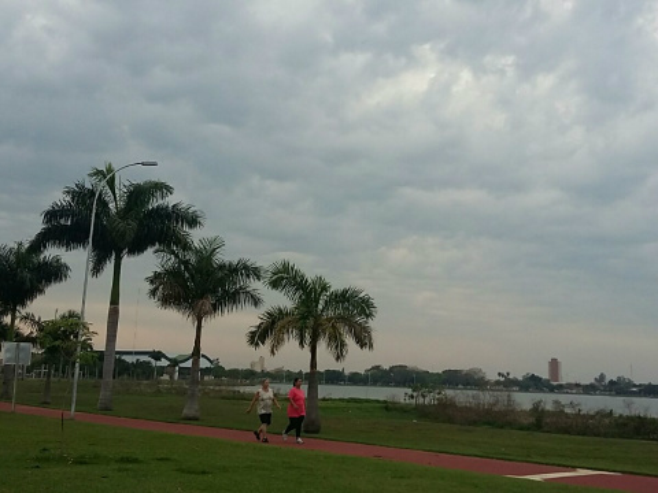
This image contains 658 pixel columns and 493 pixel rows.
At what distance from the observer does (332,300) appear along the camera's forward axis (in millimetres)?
27570

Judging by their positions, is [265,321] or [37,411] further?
[37,411]

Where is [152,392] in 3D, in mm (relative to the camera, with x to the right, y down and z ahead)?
(-13771, 11424, 60079)

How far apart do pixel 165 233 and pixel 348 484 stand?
27.2m

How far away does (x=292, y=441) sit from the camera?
22619mm

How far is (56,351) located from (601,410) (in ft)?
86.6

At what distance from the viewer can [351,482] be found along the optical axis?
1244cm

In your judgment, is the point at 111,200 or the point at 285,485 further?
the point at 111,200

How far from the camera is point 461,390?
45291mm

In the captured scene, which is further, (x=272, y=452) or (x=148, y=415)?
(x=148, y=415)

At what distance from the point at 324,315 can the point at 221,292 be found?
23.2 feet

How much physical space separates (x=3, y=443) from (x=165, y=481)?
23.0ft

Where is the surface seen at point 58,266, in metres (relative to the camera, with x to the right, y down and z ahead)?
(-17.06, 1.25, 48.58)

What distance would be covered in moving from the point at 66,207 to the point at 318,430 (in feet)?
65.5

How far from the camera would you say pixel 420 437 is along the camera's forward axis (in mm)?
26996

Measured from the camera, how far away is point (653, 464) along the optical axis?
21.0 meters

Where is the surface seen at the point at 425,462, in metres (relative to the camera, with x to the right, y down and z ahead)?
(2.31, 5.16, 18.14)

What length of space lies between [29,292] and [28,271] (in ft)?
4.74

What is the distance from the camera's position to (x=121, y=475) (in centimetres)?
1206

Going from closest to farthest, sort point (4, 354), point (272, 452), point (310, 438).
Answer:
1. point (272, 452)
2. point (310, 438)
3. point (4, 354)

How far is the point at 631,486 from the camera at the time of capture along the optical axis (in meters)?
15.9

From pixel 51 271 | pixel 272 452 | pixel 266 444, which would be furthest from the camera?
pixel 51 271

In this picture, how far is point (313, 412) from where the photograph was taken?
26.6 metres
